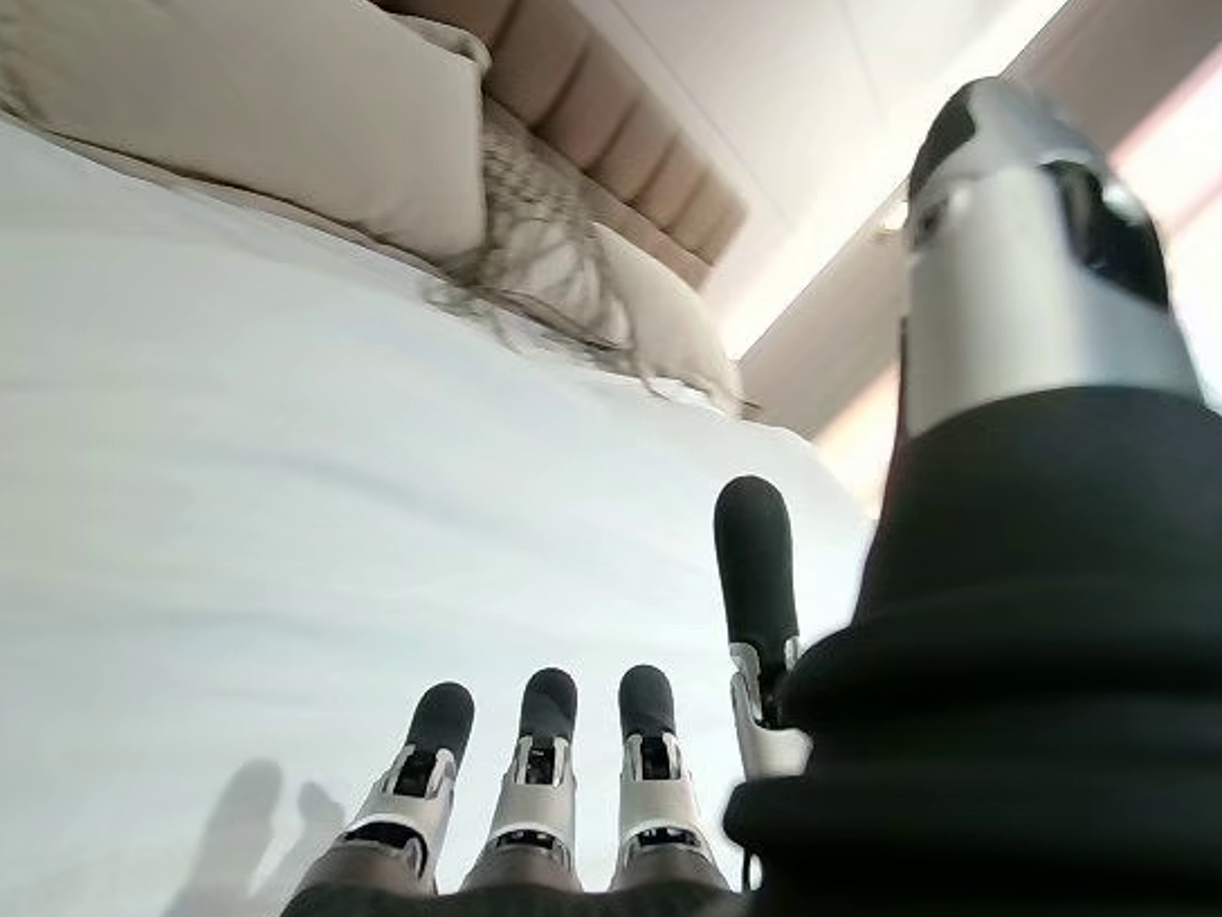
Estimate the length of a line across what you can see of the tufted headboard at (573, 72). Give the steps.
Actual span ≈ 21.7 cm
Edges: (524, 125), (604, 40)
Apparent span = √((604 - 524)² + (125 - 40)²) = 117 px
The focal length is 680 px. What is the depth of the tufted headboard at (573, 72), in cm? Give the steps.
Distance from the camera = focal length · actual span / apparent span = 680 · 21.7 / 117 = 126.1 cm
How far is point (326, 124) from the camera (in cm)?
78.2
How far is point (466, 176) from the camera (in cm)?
98.4
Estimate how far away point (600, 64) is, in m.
1.305
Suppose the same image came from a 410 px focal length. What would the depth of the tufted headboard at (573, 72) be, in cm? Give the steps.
Distance from the camera = focal length · actual span / apparent span = 410 · 21.7 / 117 = 76.0 cm
